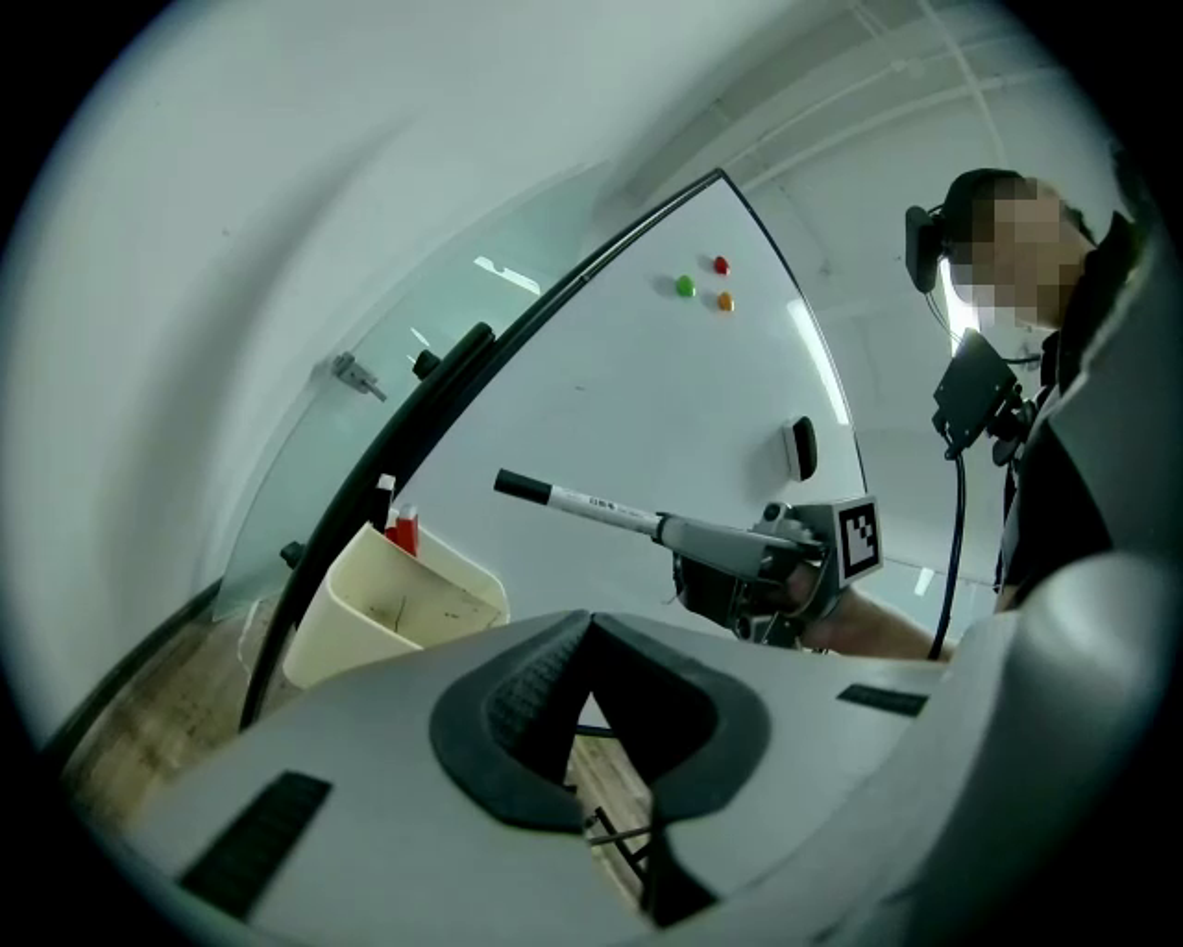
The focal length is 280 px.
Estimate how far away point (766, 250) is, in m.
0.389
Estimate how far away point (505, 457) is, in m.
0.238
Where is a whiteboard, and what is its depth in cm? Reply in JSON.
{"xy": [651, 400], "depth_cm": 29.7}
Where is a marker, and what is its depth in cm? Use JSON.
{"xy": [511, 485], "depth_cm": 18.1}
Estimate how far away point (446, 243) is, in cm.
66.5
